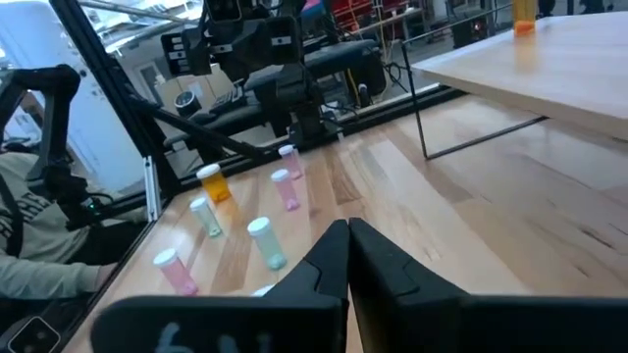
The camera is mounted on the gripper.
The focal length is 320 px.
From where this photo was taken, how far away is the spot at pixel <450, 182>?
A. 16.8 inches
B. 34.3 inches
A. 16.8 inches
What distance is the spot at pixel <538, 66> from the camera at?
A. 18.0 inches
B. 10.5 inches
B. 10.5 inches
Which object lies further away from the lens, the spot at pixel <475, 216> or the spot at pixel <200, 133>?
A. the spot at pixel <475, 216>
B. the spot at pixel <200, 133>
B. the spot at pixel <200, 133>
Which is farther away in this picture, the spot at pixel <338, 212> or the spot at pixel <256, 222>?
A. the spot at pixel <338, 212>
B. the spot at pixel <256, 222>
A. the spot at pixel <338, 212>
